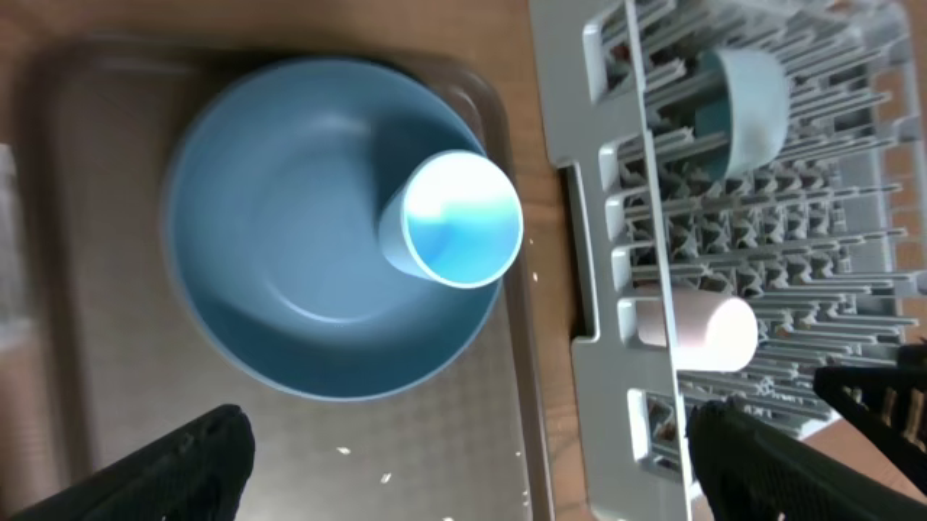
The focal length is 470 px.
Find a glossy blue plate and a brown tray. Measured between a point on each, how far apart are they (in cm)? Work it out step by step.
Glossy blue plate: pixel (310, 139), depth ≈ 31.2 cm
Brown tray: pixel (445, 460), depth ≈ 34.9 cm
Offset across the image ≈ 24.6 cm
Depth offset = 34.9 − 31.2 = 3.7 cm
Straight-line distance = √(offset across the image² + depth offset²) = √(24.6² + 3.7²) = 24.9 cm
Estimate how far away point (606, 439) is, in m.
0.39
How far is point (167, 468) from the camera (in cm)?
7.0
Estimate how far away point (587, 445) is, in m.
0.41
